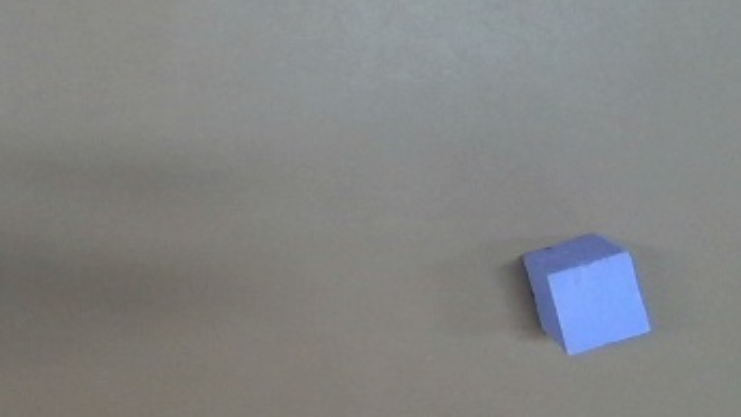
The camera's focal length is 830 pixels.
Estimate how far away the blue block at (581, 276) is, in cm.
58.1
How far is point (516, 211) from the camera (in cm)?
61.4
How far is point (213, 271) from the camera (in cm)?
62.4
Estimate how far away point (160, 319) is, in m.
0.629
